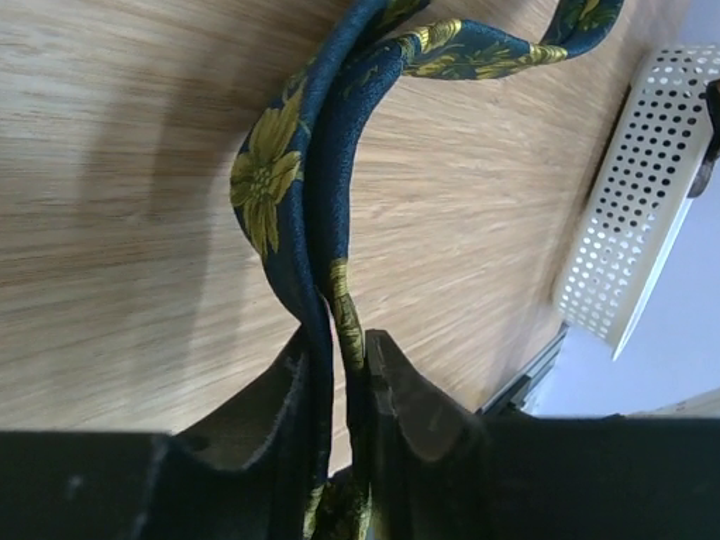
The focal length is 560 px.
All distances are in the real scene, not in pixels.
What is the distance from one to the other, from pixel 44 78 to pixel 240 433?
0.247 ft

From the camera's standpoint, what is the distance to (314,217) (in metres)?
0.13

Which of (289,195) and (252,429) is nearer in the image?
(252,429)

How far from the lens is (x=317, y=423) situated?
0.12m

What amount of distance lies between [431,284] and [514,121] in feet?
0.35

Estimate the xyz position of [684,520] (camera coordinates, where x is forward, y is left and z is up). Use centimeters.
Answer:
(3.1, -1.8, -1.4)

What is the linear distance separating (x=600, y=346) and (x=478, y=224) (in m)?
0.59

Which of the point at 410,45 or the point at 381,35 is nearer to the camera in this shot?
the point at 410,45

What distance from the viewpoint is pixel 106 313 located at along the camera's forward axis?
0.13 m

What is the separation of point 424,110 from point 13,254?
0.16 metres

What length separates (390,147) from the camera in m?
0.21

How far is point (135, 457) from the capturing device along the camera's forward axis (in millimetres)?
33

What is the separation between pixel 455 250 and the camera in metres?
0.32

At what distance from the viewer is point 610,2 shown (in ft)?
0.76

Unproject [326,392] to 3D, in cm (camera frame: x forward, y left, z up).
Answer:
(12.0, 0.7, -2.7)

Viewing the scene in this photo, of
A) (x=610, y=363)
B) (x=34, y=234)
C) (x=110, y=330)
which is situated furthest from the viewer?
(x=610, y=363)

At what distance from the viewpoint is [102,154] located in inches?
4.54

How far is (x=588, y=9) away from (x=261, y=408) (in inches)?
9.19

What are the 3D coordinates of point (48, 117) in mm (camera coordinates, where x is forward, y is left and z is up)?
(103, 59, 29)

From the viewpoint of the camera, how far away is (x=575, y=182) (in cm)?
51.5

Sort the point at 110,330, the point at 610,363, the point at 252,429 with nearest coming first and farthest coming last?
the point at 252,429, the point at 110,330, the point at 610,363

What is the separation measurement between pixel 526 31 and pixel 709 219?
0.58 meters

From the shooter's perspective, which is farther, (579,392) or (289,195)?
(579,392)
